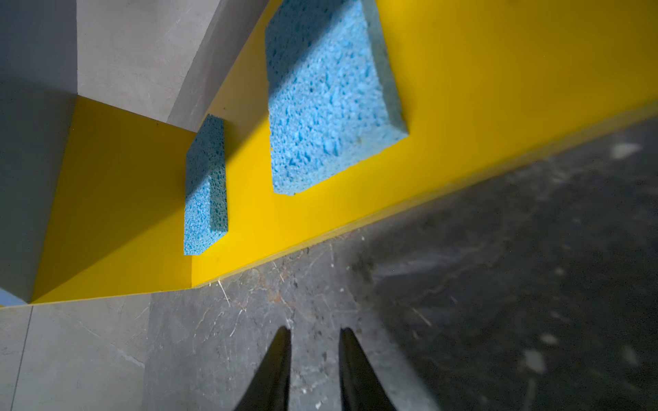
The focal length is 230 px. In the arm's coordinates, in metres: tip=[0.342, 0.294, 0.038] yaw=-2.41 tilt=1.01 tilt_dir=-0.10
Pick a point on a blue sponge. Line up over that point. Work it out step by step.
Blue sponge: pixel (334, 100)
Spot straight below the gripper: (357, 325)
Offset right in the image ≈ 0.013 m (measured parallel to the ground, though from here the point appears left of the landing spot)
Offset up in the image ≈ 0.094 m
Image right, in the arm's axes = (cos(yaw), sin(yaw)) = (cos(-2.41), sin(-2.41)) = (-0.744, -0.668)
Image up, in the arm's axes = (-sin(yaw), cos(yaw)) = (0.668, -0.744)
Move = offset right × image right + offset up × image up = 0.013 × (-0.744, -0.668) + 0.094 × (0.668, -0.744) = (0.053, -0.079) m
Goal = tip + move = (0.342, 0.294) + (0.053, -0.079) = (0.395, 0.215) m
Distance to move = √(0.053² + (-0.079)²) = 0.095 m
Lined up before moving (within 0.02 m)? 0.095 ≥ 0.02, so no
